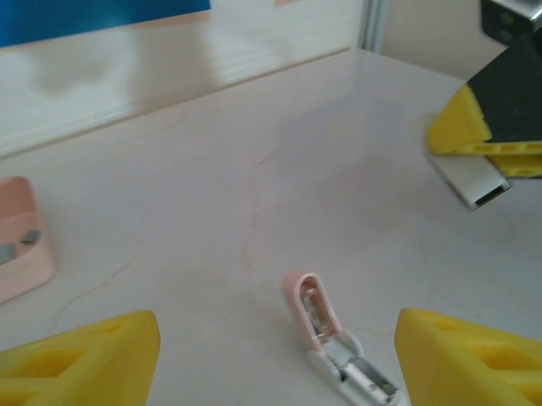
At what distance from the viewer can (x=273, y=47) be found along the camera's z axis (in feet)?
2.126

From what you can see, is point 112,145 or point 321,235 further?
point 112,145

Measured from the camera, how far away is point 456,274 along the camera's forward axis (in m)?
0.289

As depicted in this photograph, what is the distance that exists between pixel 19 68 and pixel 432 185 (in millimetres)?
532

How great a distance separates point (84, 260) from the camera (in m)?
0.311

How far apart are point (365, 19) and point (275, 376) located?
77.4 cm

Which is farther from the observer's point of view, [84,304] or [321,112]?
[321,112]

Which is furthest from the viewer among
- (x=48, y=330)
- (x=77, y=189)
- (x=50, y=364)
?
(x=77, y=189)

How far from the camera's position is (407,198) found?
366 millimetres

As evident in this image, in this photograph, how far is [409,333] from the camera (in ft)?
0.280

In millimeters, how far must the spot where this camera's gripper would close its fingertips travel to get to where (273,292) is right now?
192

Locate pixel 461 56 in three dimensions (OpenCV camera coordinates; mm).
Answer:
(374, -288, 648)

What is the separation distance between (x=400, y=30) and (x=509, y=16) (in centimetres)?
59.6

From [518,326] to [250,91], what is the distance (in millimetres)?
502

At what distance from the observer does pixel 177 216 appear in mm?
355

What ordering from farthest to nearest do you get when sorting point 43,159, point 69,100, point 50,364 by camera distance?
point 69,100 → point 43,159 → point 50,364

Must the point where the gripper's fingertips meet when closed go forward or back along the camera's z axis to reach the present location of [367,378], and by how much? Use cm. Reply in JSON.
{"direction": "forward", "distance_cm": 11.9}

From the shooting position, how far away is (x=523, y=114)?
16.4 centimetres

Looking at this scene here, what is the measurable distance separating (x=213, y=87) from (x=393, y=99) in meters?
0.316

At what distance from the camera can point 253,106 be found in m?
0.545

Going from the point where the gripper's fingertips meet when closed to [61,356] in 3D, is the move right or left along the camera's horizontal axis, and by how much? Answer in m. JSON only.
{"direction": "left", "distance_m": 0.047}

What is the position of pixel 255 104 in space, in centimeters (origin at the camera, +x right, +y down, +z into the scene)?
(-2.7, -16.3, 55.3)

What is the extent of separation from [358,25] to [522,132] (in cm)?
70.4

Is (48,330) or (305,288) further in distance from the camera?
(48,330)

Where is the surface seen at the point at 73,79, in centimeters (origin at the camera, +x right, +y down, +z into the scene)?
(-28.0, -17.3, 46.5)

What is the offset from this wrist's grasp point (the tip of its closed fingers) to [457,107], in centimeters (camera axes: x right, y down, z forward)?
(10.3, -8.8, 9.2)

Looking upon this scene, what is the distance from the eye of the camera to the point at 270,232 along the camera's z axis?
0.333 m
